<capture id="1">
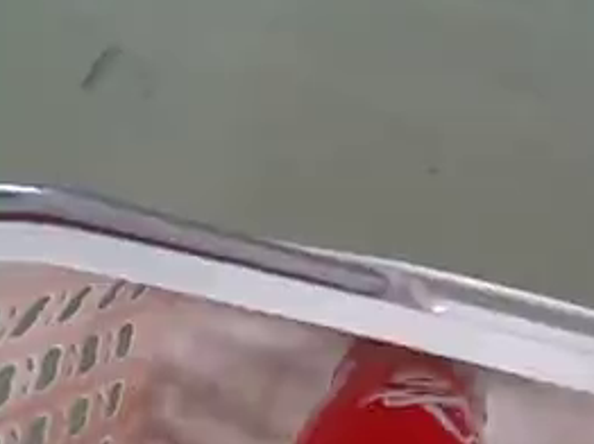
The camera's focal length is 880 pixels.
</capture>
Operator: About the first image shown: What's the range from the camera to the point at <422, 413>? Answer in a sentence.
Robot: The point at <422, 413> is at a depth of 205 millimeters.
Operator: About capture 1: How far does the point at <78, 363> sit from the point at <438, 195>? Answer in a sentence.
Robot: distance from the point at <438, 195> to the point at <78, 363> is roughly 135 millimeters
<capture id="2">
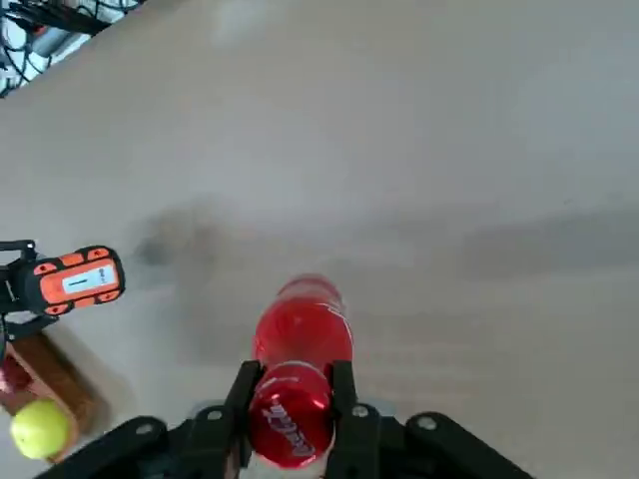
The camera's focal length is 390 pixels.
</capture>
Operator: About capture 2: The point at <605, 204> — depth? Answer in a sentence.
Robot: The point at <605, 204> is at a depth of 365 millimeters.
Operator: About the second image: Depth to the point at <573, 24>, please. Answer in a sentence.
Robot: The depth at the point at <573, 24> is 350 millimeters.
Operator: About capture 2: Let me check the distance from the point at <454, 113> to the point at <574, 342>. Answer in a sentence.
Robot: From the point at <454, 113> to the point at <574, 342> it is 270 millimeters.
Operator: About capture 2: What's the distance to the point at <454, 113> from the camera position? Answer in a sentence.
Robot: The camera's distance to the point at <454, 113> comes out to 405 millimeters.
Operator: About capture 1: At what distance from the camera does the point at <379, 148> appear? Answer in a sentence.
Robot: The z-distance from the camera to the point at <379, 148> is 319 millimeters.
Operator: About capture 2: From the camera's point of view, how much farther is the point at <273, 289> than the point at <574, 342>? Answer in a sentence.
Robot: The extra depth of the point at <273, 289> over the point at <574, 342> is 150 millimeters.
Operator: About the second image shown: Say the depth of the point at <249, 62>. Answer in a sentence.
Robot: As far as I can tell, the point at <249, 62> is 494 millimeters from the camera.
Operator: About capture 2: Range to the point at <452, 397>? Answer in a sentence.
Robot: In camera coordinates, the point at <452, 397> has a depth of 466 millimeters.
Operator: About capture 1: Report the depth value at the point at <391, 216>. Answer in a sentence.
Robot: The point at <391, 216> has a depth from the camera of 321 millimeters.
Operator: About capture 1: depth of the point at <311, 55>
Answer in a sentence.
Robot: The depth at the point at <311, 55> is 319 millimeters.
